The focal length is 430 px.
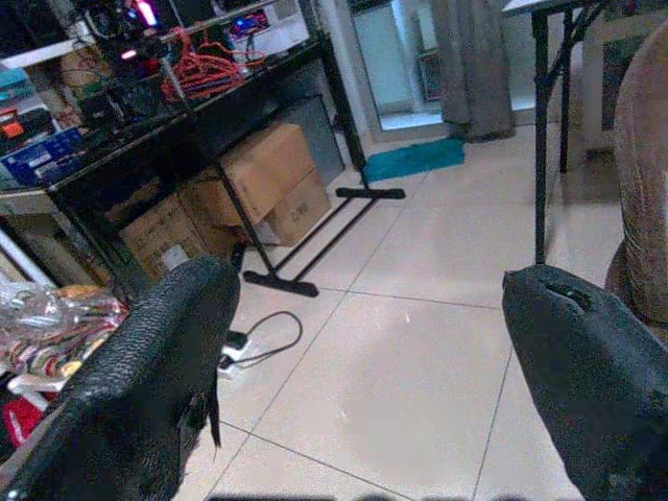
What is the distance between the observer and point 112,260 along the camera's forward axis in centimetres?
113.3

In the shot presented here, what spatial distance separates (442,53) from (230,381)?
1502mm

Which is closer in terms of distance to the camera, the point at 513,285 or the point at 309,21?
the point at 513,285

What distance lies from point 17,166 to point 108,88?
34.9 cm

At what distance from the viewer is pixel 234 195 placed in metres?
1.331

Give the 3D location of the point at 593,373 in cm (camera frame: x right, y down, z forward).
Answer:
(4.2, 2.0, 7.0)

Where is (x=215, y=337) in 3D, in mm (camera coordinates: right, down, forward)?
(-24, 17, 82)

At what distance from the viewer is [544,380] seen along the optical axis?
8.4 centimetres

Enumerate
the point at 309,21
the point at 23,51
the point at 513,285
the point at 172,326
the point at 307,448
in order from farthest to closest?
the point at 309,21, the point at 23,51, the point at 307,448, the point at 513,285, the point at 172,326

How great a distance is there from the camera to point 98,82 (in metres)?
1.408

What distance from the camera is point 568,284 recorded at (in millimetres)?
78

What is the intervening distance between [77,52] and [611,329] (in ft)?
5.916

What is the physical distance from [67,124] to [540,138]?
1520mm

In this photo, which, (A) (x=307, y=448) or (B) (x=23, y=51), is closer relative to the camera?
(A) (x=307, y=448)

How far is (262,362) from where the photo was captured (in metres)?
1.245

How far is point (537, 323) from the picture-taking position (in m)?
0.084

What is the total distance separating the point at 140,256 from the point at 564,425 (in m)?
1.561

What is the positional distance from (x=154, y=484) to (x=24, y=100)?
5.522 ft

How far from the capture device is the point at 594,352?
7.0cm

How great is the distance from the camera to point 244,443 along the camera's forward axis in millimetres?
1045

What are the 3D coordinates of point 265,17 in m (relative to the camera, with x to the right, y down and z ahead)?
(-0.279, -0.865, 1.573)

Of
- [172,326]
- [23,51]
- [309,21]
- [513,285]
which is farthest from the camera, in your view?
[309,21]

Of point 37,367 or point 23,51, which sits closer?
point 37,367
